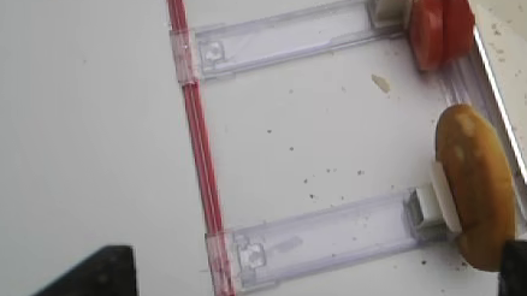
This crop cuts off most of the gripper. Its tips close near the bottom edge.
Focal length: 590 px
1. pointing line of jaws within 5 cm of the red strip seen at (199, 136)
Nope
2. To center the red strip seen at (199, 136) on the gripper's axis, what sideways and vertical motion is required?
Left 7.2 cm, down 6.0 cm
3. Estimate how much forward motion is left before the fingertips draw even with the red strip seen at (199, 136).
25.2 cm
